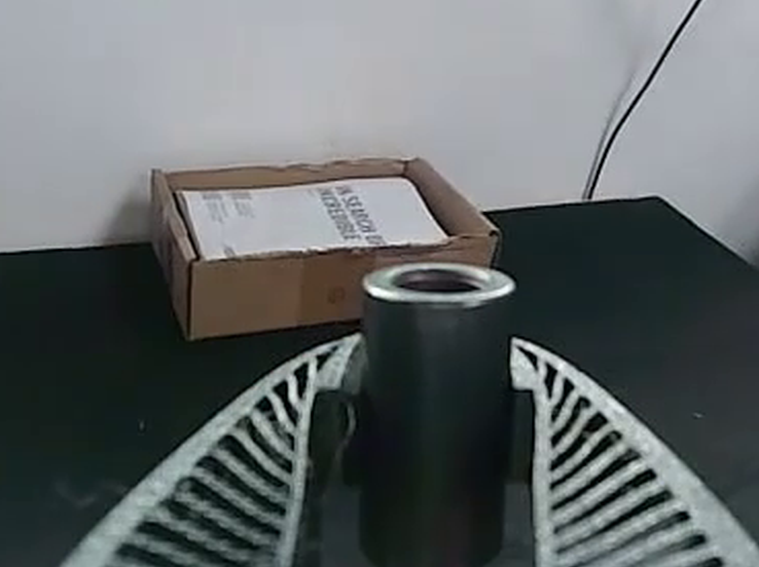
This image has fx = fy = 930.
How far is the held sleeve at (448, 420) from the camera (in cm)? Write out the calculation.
Actual size ≈ 2.2 cm
Opposite edges: (354, 412), (513, 426)
Size in the image = √((513 − 354)² + (426 − 412)²) = 160 px
Distance = focal length × actual size / size in the image = 930 × 2.2 / 160 = 12.8 cm
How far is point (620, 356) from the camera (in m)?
0.58
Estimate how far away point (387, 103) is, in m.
0.65
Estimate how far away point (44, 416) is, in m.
0.45
